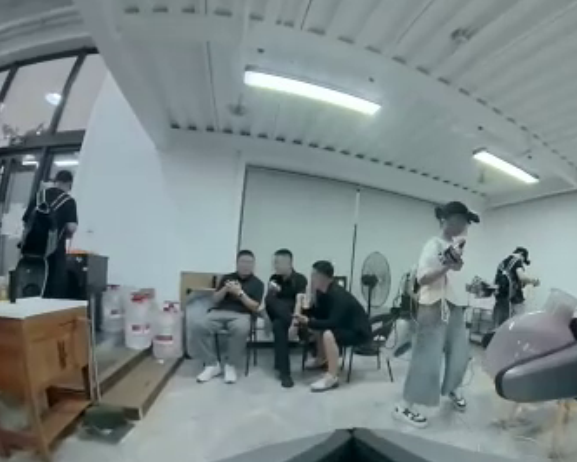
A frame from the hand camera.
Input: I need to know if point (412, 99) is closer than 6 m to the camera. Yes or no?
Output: Yes.
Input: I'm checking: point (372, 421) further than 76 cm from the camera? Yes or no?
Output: Yes.
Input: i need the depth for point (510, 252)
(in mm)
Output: Around 3552 mm.
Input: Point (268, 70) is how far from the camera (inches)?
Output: Around 80.1 in.
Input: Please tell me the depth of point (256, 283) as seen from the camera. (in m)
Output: Around 2.757 m.
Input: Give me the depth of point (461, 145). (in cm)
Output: Around 291.2 cm.
